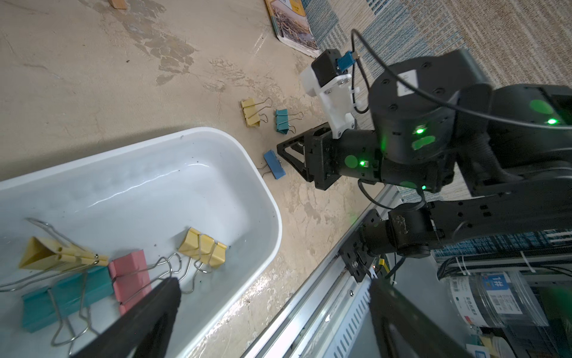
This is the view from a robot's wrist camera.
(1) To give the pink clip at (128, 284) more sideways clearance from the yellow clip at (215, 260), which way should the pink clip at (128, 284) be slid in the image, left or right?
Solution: left
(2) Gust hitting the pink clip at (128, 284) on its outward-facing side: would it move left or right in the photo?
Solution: right
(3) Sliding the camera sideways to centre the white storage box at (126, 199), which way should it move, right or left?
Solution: left
